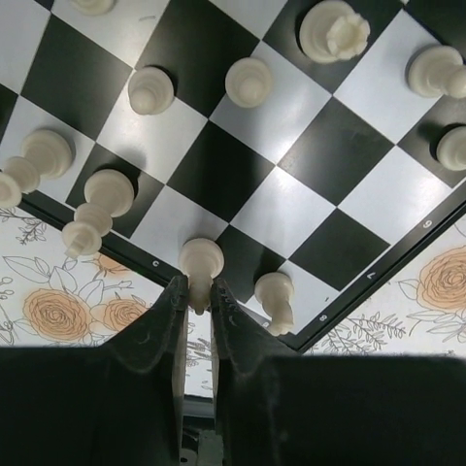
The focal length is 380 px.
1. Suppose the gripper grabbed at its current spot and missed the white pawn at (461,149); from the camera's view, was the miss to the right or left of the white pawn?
Left.
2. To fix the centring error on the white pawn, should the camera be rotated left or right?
Right.
